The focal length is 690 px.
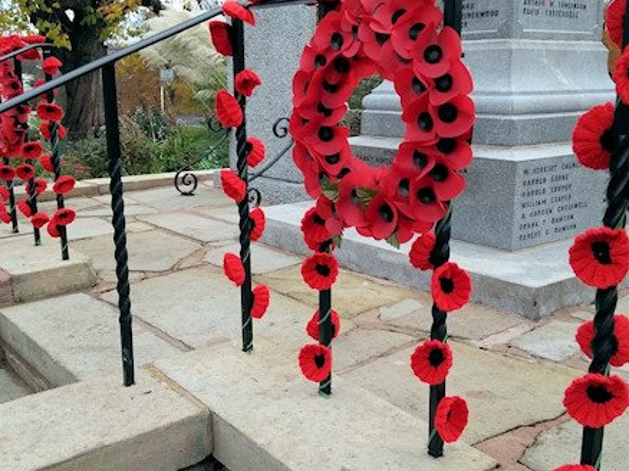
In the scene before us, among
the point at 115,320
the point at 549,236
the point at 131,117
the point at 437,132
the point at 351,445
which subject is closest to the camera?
the point at 437,132

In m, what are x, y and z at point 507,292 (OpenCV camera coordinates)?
(0.89, 0.26, 3.20)

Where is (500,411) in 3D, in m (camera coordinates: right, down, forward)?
(0.61, 0.58, 2.28)

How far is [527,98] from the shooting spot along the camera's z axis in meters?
3.95

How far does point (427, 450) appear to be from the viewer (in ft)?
5.86

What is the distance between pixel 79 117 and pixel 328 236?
12.1 m

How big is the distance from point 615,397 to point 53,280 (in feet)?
9.51

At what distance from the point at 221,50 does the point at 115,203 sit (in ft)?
1.92

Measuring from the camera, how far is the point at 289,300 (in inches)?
136

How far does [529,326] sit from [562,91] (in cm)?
177

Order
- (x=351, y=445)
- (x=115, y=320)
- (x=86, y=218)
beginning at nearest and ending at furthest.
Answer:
(x=351, y=445)
(x=115, y=320)
(x=86, y=218)

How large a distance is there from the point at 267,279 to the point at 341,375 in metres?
1.35

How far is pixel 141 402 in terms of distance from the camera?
208cm

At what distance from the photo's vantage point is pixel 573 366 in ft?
8.66

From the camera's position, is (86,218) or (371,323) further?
(86,218)

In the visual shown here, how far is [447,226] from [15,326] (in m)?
2.28

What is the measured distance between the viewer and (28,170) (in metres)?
3.74

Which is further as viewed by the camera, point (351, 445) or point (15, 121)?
point (15, 121)

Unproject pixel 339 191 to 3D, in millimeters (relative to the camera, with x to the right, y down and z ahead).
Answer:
(66, -115, 1815)

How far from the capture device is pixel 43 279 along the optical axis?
3.46 m

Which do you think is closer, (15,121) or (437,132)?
(437,132)

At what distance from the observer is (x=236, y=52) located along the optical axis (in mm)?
2160

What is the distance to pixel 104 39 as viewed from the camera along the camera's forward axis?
1342 centimetres
